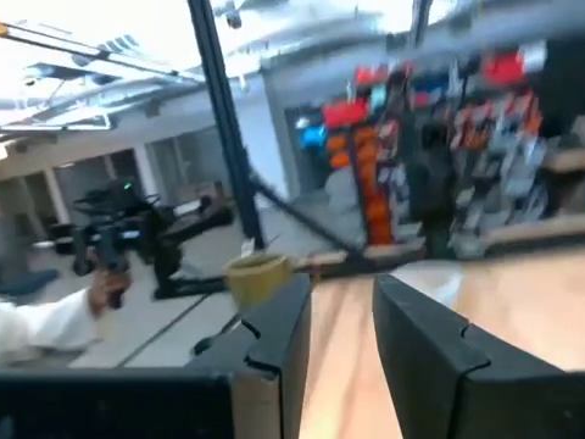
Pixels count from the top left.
Looking at this photo, what's the depth of the spot at (512, 188)? A rough figure will do.
=> 2.0 m
I want to know how far the spot at (300, 65) is from the spot at (143, 43). A rough figure will do.
=> 2.0 m
Does the camera see the spot at (300, 65) at a greater distance than the spot at (560, 239)?
=> yep
From where this photo was taken, how far away is the spot at (302, 134)? A rough figure will do.
=> 5.2 m
If you measured from the camera, would the spot at (263, 116) or the spot at (143, 43) be closer?
=> the spot at (143, 43)
Along the viewing direction, how far away is the spot at (87, 140)? A rough figure will do.
=> 5.0 m
